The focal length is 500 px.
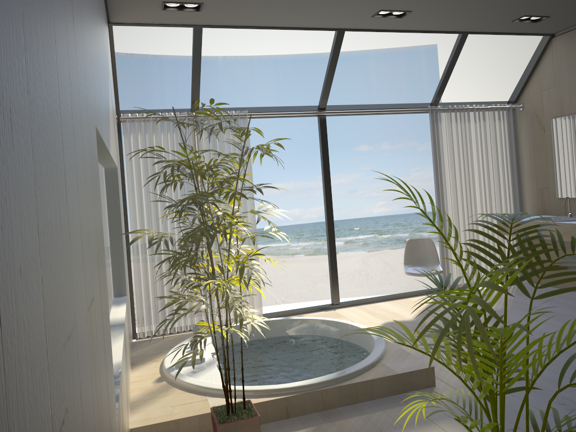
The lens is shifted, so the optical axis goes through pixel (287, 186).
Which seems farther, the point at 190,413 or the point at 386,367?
the point at 386,367

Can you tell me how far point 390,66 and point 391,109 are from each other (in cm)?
1104

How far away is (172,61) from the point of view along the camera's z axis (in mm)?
14910

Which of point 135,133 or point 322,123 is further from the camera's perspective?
point 322,123

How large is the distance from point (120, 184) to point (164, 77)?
1118 cm

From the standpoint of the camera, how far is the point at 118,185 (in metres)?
3.75

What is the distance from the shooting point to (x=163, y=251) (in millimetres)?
4683

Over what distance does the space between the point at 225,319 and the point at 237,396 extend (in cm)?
201

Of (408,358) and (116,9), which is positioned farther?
(116,9)

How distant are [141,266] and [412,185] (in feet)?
41.0

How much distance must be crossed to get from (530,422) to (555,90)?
4001 millimetres

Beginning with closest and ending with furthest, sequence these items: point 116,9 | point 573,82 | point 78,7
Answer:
1. point 78,7
2. point 116,9
3. point 573,82

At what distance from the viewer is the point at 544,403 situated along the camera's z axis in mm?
2787

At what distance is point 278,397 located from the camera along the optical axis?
282 centimetres

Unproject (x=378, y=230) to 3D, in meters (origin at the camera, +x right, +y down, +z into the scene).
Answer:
(2.90, 1.41, 15.91)

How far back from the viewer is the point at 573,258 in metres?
1.57

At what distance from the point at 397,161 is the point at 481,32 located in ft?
35.9

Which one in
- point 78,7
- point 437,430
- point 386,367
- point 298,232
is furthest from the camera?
point 298,232

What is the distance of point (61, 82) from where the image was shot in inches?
33.5

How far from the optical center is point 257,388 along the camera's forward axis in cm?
289

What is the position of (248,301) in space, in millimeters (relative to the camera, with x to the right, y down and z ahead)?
(-391, 1140, 4909)

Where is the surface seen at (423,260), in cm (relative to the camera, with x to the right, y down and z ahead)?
(142, 78, 522)

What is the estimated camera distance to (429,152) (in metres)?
15.9
